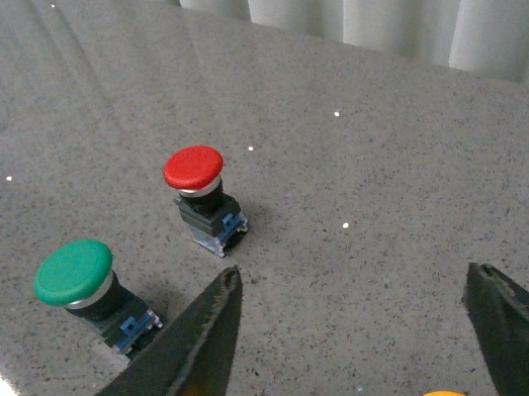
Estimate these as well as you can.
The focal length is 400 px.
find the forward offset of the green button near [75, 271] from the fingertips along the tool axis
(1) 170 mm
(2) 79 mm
2
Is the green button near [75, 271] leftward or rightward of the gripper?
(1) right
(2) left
2
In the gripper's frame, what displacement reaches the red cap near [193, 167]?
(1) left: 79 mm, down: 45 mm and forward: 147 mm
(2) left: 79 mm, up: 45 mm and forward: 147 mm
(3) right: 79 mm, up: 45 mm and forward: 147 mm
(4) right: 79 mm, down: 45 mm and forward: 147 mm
1
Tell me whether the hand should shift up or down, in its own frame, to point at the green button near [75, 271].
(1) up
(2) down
2
